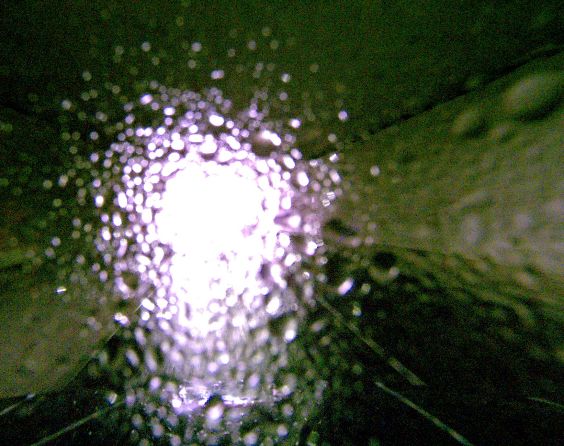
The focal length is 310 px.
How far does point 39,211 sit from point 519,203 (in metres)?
14.3

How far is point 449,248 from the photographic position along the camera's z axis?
11.7m

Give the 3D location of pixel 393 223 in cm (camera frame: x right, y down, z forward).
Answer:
(457, 3, 1487)

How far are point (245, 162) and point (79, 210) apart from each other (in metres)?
15.8

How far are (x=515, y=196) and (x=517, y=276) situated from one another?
2.04 metres

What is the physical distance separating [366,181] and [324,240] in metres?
5.15

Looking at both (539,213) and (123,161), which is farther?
(123,161)

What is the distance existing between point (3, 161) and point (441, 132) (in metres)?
14.1

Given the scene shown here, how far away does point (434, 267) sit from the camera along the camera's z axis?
1053cm

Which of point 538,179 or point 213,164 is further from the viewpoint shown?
point 213,164

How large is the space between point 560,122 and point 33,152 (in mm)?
14462

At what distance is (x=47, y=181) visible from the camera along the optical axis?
395 inches

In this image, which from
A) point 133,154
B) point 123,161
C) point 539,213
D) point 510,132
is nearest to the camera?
point 539,213

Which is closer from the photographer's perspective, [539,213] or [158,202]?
[539,213]

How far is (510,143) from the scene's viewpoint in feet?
31.2

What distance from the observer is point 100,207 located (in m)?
15.1

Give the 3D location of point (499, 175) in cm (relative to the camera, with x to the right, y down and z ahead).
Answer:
(561, -126, 982)

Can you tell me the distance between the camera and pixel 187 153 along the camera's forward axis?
20.4m

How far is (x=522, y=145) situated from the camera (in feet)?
30.1

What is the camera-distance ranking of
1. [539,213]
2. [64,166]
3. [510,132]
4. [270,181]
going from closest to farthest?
[539,213]
[510,132]
[64,166]
[270,181]

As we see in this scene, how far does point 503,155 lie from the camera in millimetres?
9722

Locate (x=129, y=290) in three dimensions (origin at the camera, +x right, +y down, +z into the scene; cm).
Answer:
(-348, 152, 651)

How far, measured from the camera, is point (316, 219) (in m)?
25.8
